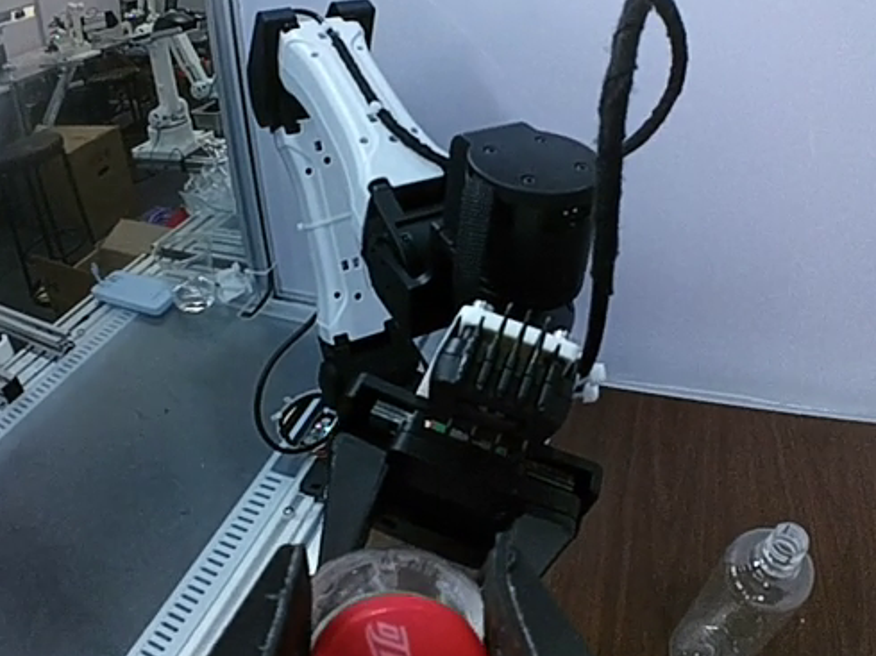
[request] Were this image turned on its side counterclockwise, would the bottle near [762, 580] be shown above or below the red cap near [392, 640]?
[reply] Above
[request] Suppose you trimmed away the right half of the picture. Would most of the bottle near [762, 580] remain?
[reply] No
